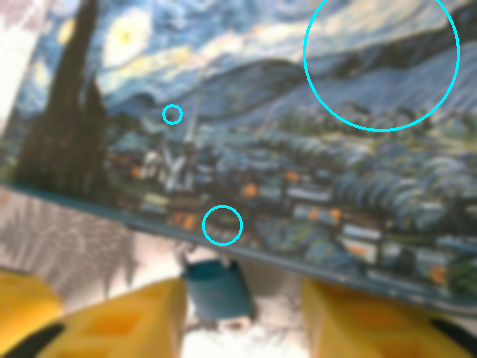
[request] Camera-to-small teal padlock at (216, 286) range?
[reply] roughly 10.9 centimeters
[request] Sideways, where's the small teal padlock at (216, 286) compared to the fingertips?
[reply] left by 1.0 centimeters
